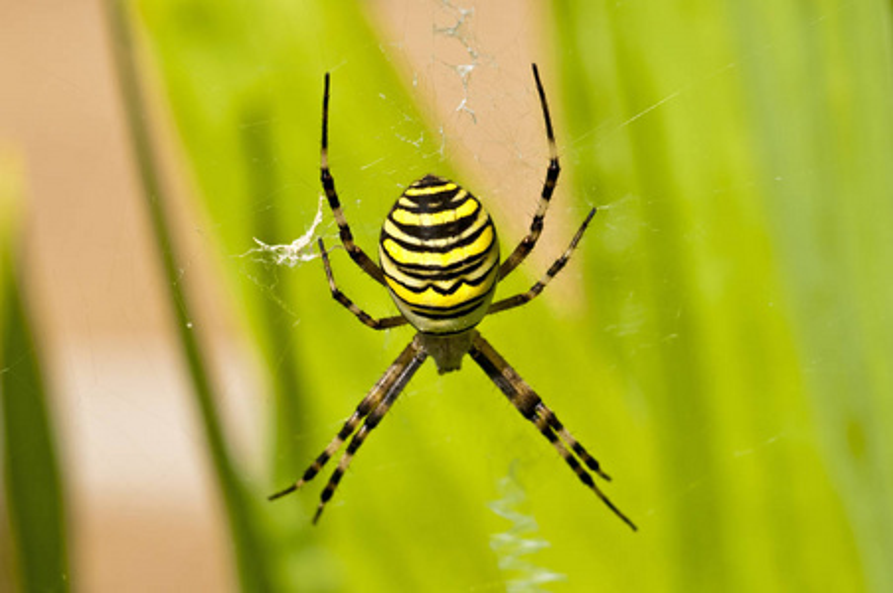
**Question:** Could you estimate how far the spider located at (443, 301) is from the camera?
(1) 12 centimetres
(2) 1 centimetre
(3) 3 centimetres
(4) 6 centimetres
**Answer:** 1

